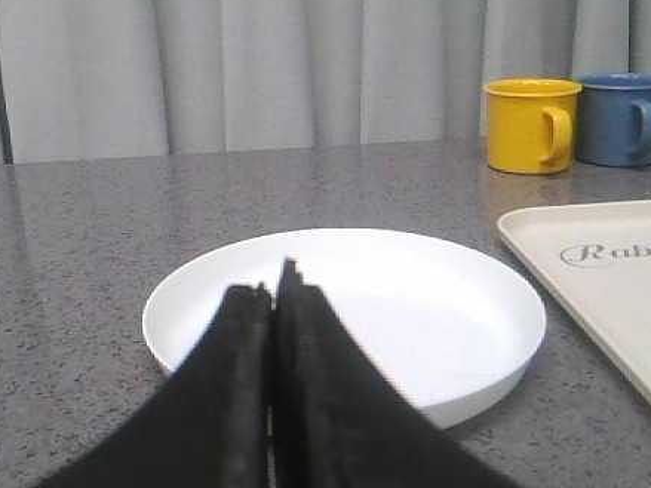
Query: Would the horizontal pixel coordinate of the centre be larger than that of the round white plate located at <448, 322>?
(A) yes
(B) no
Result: (B)
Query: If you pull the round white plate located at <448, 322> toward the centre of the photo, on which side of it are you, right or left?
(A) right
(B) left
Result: (B)
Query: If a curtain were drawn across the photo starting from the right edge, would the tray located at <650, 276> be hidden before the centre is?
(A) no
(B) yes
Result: (B)
